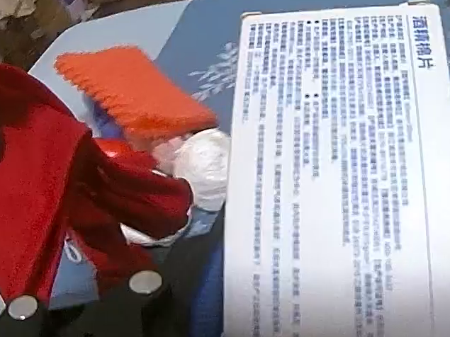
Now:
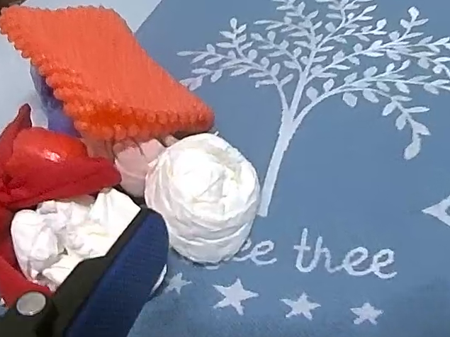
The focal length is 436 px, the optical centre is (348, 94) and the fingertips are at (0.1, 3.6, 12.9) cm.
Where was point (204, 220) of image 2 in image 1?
[210, 181]
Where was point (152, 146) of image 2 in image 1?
[176, 140]
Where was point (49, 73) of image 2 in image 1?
[103, 99]
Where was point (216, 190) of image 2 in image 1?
[217, 162]
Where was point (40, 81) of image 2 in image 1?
[93, 105]
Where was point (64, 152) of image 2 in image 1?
[118, 150]
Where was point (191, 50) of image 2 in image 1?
[198, 71]
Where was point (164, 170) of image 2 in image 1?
[185, 155]
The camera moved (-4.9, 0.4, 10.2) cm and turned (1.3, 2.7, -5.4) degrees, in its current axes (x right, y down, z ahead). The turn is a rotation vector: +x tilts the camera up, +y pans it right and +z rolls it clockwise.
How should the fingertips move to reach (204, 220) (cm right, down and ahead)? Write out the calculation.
In image 1: (210, 181)
Lens distortion: noticeable, but triangulation still works here
Corrected for the turn = (210, 181) rotated by (-1.3, -2.7, 5.4) degrees = (178, 178)
Disparity in y = 178 - 220 = -42 px
Pixels from centre = 178 - 94 = 84 px
Depth = (focal length * move down - pixels from centre * move ahead) / disparity = (436 * 0.4 - 84 * 10.2) / (-42) = (174.4 - 856.8) / (-42) = -682.4 / (-42) = 16.2 cm
Right of the camera ≈ -5.8 cm
Down from the camera ≈ 5.1 cm
Offset = (right, down, depth) - fingertips = (-5.8, 5.1, 16.2) - (0.1, 3.6, 12.9) = (-5.9, 1.5, 3.3) cm
Between the fingers? no
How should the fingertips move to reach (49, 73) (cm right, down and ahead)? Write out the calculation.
In image 1: (103, 99)
Lens distortion: too large to triangulate
Depth ≈ 18.4 cm
Right of the camera ≈ -15.2 cm
Down from the camera ≈ -1.0 cm
Offset = (right, down, depth) - fingertips = (-15.2, -1.0, 18.4) - (0.1, 3.6, 12.9) = (-15.3, -4.6, 5.5) cm
Between the fingers? no
